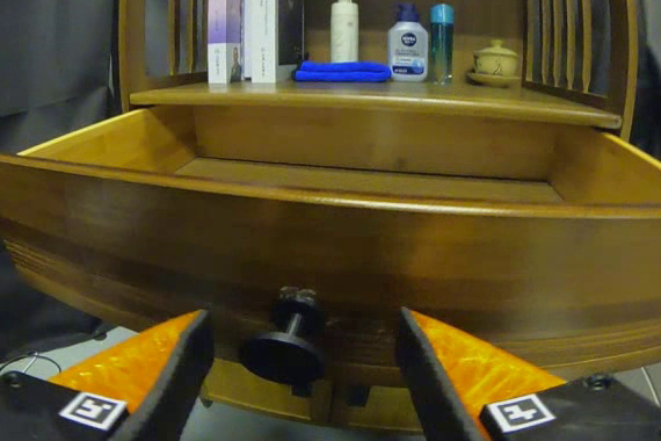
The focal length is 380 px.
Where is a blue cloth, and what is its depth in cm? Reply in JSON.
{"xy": [313, 70], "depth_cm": 52.4}
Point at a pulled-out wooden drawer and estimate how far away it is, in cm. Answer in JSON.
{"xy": [505, 224], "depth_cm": 13.3}
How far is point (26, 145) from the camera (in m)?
0.73
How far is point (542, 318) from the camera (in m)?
0.15
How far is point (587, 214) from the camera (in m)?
0.13
